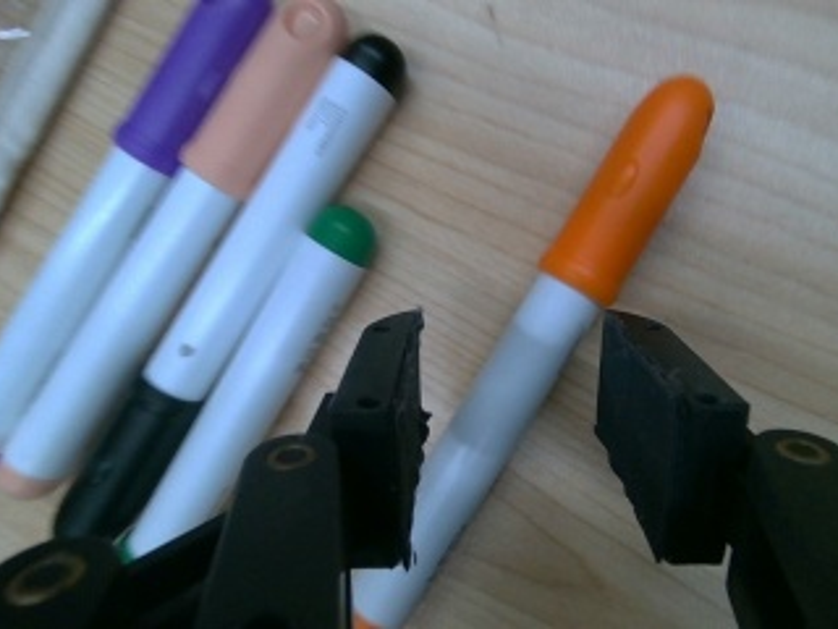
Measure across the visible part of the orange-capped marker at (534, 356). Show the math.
True span ≈ 1.3 cm
Edges: (503, 337), (559, 372)
Span in the image = sqrt((559 - 503)^2 + (372 - 337)^2) = 66 px
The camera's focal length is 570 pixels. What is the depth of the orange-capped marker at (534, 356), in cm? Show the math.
Depth = focal length * true span / span in the image = 570 * 1.3 / 66 = 11.2 cm
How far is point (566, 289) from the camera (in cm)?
11.2
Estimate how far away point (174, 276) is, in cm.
12.6
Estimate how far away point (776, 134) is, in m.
0.119
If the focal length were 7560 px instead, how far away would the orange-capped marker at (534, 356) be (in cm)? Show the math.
Depth = focal length * true span / span in the image = 7560 * 1.3 / 66 = 148.9 cm
